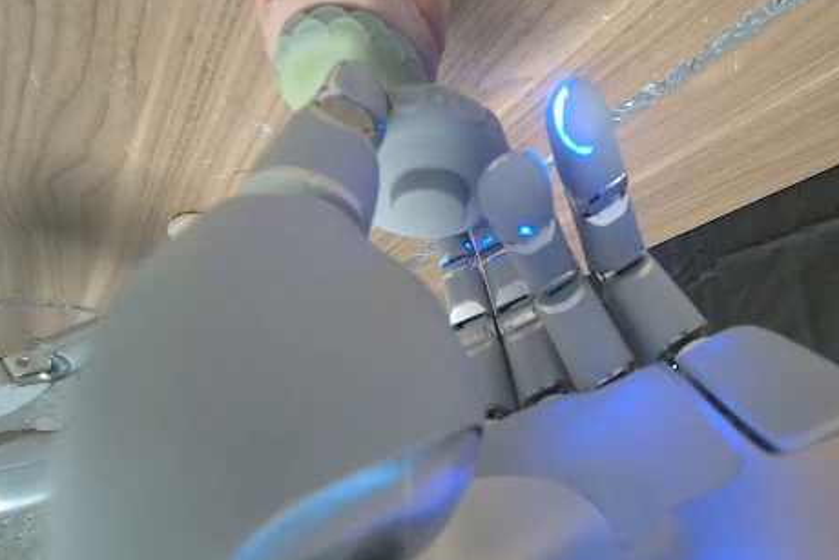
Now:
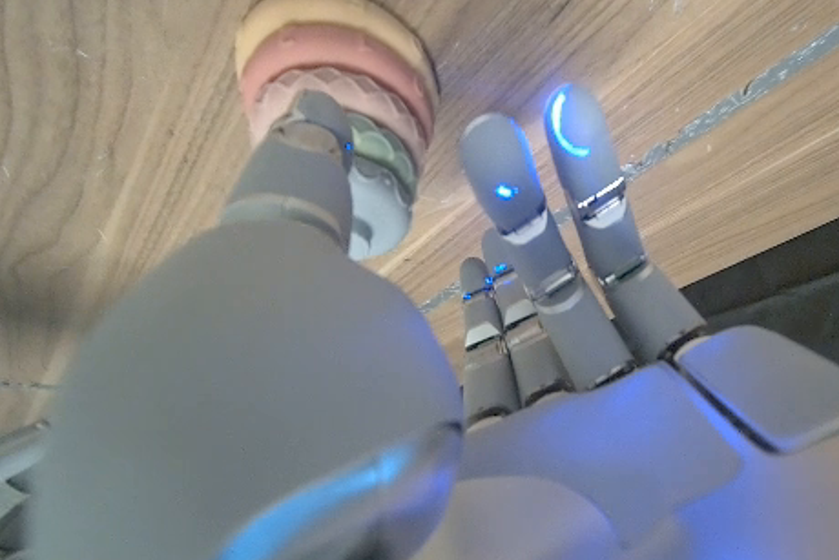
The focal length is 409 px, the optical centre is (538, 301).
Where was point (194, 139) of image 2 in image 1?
[212, 46]
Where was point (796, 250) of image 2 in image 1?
[819, 187]
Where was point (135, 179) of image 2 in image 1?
[158, 90]
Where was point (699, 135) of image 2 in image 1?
[726, 52]
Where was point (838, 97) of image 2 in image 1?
out of view
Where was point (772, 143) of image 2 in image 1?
[803, 62]
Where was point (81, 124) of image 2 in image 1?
[102, 28]
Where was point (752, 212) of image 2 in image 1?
[776, 143]
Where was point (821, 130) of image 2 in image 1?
out of view
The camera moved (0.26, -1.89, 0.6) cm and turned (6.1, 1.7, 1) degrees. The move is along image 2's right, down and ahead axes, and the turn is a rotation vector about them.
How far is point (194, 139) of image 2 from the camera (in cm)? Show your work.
Match in image 1: (212, 46)
Lens distortion: small, but non-square pixels can throw off triangulation
Depth ≈ 22.7 cm
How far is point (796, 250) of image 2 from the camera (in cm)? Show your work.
Match in image 1: (819, 187)
Lens distortion: small, but non-square pixels can throw off triangulation
Depth ≈ 46.0 cm
